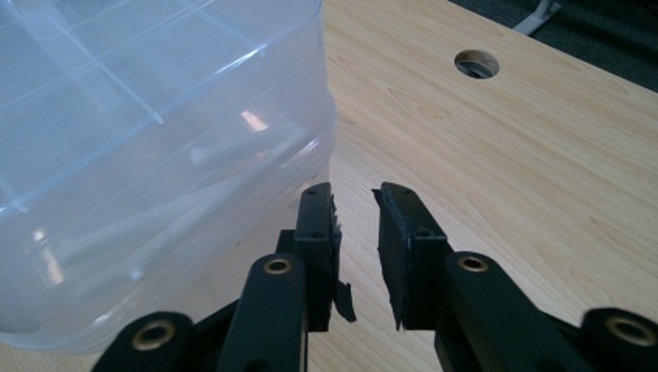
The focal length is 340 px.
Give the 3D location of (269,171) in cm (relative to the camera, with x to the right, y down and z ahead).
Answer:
(-3.0, -0.8, 17.2)

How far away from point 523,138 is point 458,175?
8.4cm

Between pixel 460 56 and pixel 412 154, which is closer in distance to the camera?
pixel 412 154

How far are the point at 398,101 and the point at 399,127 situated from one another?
0.036 metres

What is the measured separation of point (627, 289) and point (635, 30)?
178.1cm

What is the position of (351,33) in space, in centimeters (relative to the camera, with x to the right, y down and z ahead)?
(2.8, -18.8, 41.3)

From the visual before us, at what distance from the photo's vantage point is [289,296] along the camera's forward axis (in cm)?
6.1

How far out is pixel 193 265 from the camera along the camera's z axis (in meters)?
0.162

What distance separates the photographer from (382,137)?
0.328 meters

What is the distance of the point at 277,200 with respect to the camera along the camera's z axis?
0.607 ft

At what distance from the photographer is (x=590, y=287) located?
251mm

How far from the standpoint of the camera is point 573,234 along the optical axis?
273 millimetres

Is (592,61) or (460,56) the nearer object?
(460,56)

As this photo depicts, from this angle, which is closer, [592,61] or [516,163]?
[516,163]

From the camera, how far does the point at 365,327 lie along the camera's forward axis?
0.778 ft

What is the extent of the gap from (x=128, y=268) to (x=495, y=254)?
9.84 inches

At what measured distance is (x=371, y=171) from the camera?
307mm
